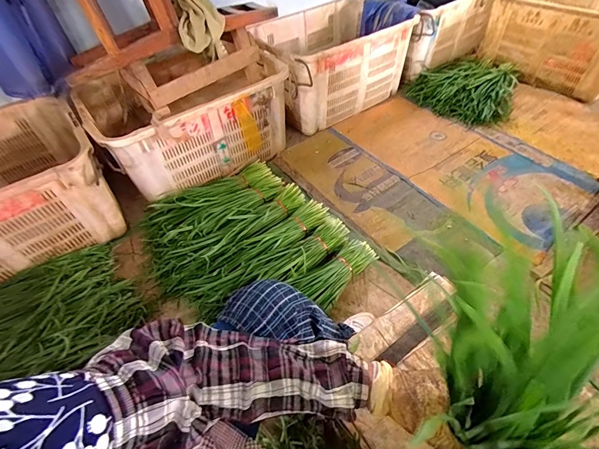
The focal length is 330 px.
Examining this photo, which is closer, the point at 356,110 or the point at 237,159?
the point at 237,159

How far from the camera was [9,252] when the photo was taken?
882 millimetres

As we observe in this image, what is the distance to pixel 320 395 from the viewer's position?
1.070ft

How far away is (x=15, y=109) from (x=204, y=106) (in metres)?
0.537

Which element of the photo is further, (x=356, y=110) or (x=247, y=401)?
(x=356, y=110)

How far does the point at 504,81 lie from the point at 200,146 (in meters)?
1.289

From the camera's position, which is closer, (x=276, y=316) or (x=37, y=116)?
(x=276, y=316)

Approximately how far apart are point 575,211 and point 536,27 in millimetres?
849

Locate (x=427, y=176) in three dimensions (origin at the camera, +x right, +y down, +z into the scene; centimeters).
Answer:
(48.2, -17.9, 123.4)

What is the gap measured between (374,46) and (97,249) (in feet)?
4.058

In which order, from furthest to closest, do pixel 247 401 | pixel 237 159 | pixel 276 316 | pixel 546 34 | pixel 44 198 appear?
1. pixel 546 34
2. pixel 237 159
3. pixel 44 198
4. pixel 276 316
5. pixel 247 401

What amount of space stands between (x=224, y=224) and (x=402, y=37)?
1.062 metres

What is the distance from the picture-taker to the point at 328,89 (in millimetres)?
1321

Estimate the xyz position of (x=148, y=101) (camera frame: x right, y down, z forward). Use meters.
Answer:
(-0.474, -0.386, 1.031)

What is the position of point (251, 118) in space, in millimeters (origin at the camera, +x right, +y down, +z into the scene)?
(-170, -379, 1172)

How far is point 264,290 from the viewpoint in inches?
18.75

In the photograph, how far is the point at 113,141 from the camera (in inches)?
35.31

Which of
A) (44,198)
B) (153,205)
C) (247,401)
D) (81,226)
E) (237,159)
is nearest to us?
(247,401)

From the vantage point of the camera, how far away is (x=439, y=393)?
33.2 centimetres

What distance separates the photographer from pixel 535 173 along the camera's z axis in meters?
1.188

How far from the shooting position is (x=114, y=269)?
3.148 feet

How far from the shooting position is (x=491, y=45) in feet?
5.083

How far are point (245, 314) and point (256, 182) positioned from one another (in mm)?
811
